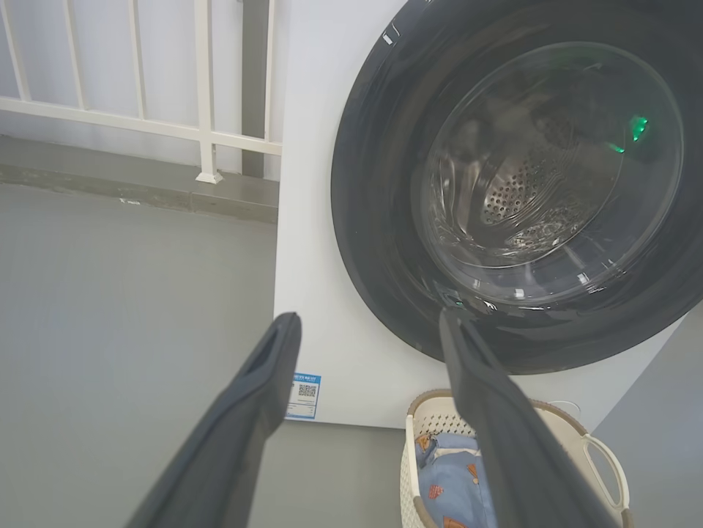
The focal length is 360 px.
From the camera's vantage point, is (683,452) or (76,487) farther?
(683,452)

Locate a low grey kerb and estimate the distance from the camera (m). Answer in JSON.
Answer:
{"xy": [96, 187], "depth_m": 1.190}

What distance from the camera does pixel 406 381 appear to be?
55.4 cm

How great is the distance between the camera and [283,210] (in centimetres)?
42.2

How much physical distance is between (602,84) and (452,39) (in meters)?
0.177

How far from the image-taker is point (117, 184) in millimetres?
1187

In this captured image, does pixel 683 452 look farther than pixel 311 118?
Yes

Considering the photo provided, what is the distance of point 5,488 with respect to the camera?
485 millimetres

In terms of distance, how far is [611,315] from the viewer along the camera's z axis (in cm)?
43.9

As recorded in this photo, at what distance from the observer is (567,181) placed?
427 mm

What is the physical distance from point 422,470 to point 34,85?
140.7 cm

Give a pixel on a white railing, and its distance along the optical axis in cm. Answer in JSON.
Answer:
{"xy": [132, 124], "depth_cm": 113.8}

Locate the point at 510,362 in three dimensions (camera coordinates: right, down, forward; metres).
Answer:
(0.208, 0.131, 0.472)

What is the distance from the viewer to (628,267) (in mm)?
421

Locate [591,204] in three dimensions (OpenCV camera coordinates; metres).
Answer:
(0.301, -0.075, 0.435)

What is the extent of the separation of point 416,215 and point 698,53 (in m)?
0.300

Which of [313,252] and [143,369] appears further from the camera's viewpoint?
[143,369]

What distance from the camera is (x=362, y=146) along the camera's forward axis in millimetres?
340

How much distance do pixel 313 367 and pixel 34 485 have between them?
0.391m
